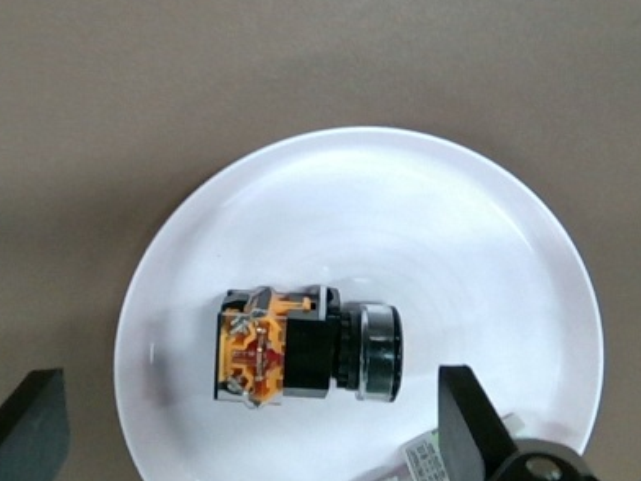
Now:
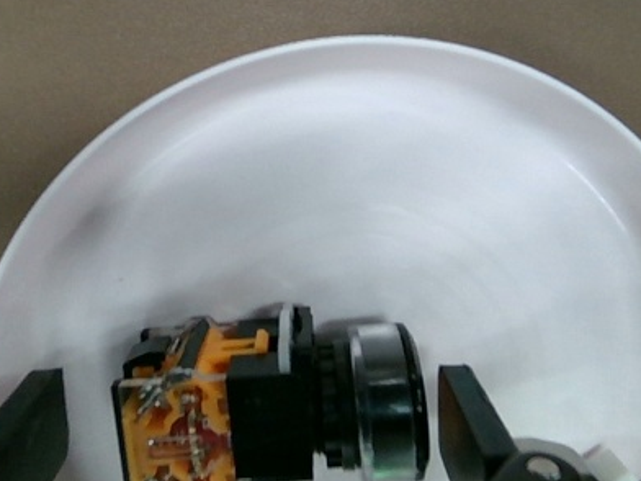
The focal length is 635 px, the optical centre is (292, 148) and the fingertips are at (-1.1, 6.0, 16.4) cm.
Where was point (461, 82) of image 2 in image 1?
[450, 163]
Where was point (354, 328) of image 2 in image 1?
[364, 305]
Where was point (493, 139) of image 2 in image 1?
[466, 201]
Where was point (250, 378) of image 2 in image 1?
[302, 320]
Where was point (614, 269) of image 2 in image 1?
[532, 294]
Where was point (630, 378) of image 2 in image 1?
[535, 366]
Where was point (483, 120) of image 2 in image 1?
[461, 188]
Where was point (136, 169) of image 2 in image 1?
[238, 190]
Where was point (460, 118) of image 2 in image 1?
[447, 185]
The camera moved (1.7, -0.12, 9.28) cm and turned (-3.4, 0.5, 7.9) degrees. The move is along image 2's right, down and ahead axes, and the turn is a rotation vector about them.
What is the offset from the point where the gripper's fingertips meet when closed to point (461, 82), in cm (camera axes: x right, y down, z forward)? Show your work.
In image 1: (450, 163)
Lens distortion: small
Without the rotation = (450, 163) rotated by (3.4, -0.5, -7.9) degrees = (442, 104)
Parallax in y = 104 - 82 = 22 px
Pixels from centre = 104 - 148 = -44 px
Depth = (focal length * move down - pixels from centre * move ahead) / parallax = (635 * (-0.12) - (-44) * 9.28) / 22 = (-76.2 - (-408.32)) / 22 = 332.12 / 22 = 15.1 cm
Right of the camera = (x - centre x) * depth / focal length = (461 - 292) * 15.1 / 635 = 4.0 cm
Down from the camera = (y - centre y) * depth / focal length = (82 - 148) * 15.1 / 635 = -1.6 cm
From the fingertips = (right, down, depth) - fingertips = (4.0, -1.6, 15.1) - (-1.1, 6.0, 16.4) = (5.1, -7.6, -1.3) cm
Between the fingers? no
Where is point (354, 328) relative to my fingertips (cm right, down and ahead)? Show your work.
In image 1: (364, 305)
Lens distortion: small
Without the rotation = (364, 305) rotated by (3.4, -0.5, -7.9) degrees = (376, 255)
Parallax in y = 255 - 328 = -73 px
Pixels from centre = 255 - 148 = 107 px
Depth = (focal length * move down - pixels from centre * move ahead) / parallax = (635 * (-0.12) - 107 * 9.28) / (-73) = (-76.2 - 992.96) / (-73) = -1069.16 / (-73) = 14.6 cm
Right of the camera = (x - centre x) * depth / focal length = (354 - 292) * 14.6 / 635 = 1.4 cm
Down from the camera = (y - centre y) * depth / focal length = (328 - 148) * 14.6 / 635 = 4.1 cm
From the fingertips = (right, down, depth) - fingertips = (1.4, 4.1, 14.6) - (-1.1, 6.0, 16.4) = (2.5, -1.9, -1.8) cm
Between the fingers? no
